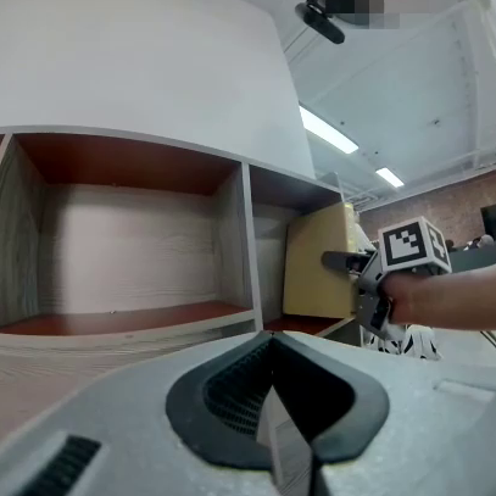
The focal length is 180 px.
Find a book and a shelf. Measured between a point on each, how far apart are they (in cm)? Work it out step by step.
Book: pixel (318, 262), depth ≈ 36.7 cm
Shelf: pixel (112, 325), depth ≈ 15.3 cm
Difference across the image ≈ 27.3 cm
Depth difference = 36.7 - 15.3 = 21.4 cm
Straight-line distance = √(difference across the image² + depth difference²) = √(27.3² + 21.4²) = 34.7 cm
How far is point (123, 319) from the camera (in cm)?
18.1
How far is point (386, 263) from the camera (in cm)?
21.4
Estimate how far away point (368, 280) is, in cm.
22.9
